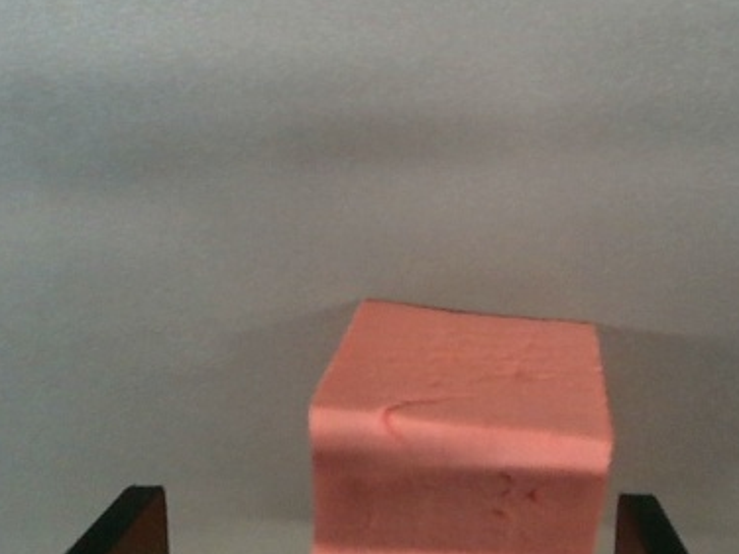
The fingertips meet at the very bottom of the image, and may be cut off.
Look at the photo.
right shift needed to reach the orange block at (460,486)? Yes or no?
yes
In the wrist cam, what up/down offset separates the end effector's pointing axis from the orange block at (460,486)?
up: 16 millimeters
